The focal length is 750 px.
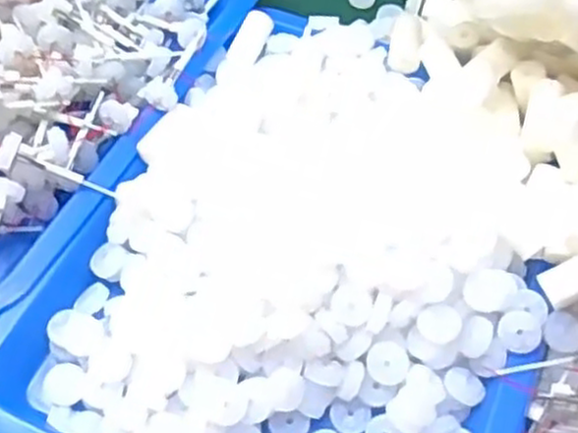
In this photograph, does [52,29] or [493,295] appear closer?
[493,295]

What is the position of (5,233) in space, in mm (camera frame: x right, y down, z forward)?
(-162, 10, 427)

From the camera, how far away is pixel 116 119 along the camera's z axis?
446 mm

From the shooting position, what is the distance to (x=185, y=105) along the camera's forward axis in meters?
0.461

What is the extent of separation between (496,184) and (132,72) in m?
0.233

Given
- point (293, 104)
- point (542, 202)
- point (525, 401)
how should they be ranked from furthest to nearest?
point (293, 104)
point (542, 202)
point (525, 401)

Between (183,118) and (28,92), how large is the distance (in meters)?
0.090

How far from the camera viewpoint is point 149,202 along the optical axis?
42.1 cm

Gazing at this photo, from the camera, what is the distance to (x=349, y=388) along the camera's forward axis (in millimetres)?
383

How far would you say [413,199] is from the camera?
16.84 inches

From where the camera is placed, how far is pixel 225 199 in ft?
1.403

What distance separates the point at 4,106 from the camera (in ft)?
1.385

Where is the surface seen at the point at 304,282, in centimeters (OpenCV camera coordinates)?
(0.8, 3.4, 38.7)

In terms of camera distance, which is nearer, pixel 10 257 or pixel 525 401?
pixel 525 401

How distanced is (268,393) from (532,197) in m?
0.179

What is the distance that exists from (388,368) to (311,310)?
0.161 ft

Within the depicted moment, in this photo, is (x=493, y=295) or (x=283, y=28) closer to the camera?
(x=493, y=295)

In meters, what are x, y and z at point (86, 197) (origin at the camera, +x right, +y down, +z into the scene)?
(-0.115, -0.011, 0.428)

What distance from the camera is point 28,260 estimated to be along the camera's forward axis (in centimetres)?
41.0

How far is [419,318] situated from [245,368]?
92 millimetres

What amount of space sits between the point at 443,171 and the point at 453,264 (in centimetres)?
7.1

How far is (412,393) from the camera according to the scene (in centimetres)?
37.6

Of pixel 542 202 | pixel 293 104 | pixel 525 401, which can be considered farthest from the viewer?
pixel 293 104
